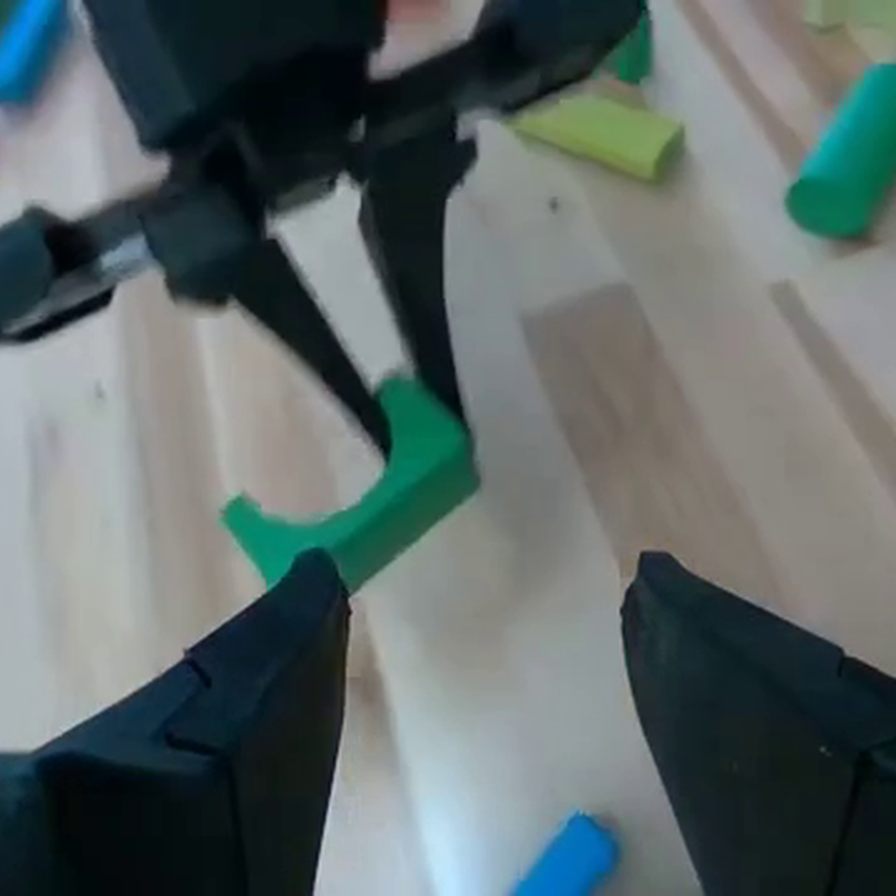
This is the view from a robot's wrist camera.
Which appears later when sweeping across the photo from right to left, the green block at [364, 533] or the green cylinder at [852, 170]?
the green block
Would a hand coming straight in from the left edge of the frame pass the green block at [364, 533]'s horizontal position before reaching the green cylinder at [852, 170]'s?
yes
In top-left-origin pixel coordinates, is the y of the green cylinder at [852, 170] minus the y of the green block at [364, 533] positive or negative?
negative
